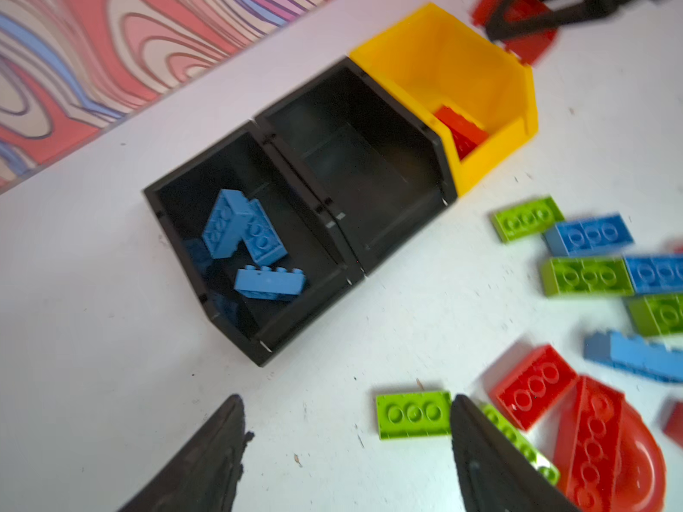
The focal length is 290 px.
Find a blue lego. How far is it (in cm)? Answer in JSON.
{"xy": [589, 237], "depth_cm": 28.2}
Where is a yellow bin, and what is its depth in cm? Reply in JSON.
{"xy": [431, 62], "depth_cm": 36.3}
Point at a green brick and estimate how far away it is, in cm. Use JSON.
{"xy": [411, 414], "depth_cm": 24.8}
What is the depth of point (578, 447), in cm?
22.0
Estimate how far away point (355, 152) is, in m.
0.35
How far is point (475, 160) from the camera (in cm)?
29.2
